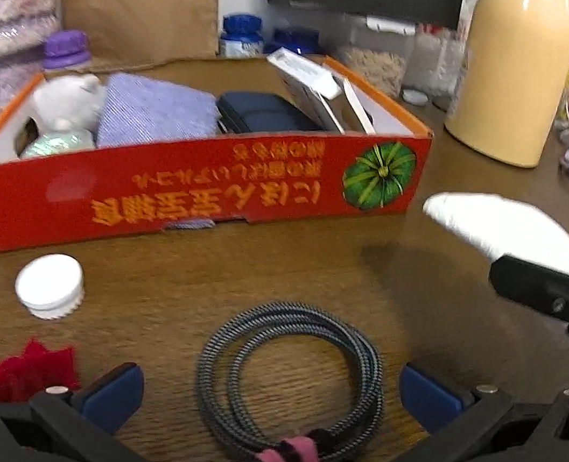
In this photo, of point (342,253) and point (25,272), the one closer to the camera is point (25,272).
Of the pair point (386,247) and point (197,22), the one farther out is point (197,22).
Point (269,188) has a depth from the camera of 0.26 m.
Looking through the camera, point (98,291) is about 0.21 m away.
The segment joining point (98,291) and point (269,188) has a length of 0.13 m.
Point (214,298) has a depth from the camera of 0.22 m.
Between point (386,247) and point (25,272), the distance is 0.23 m.
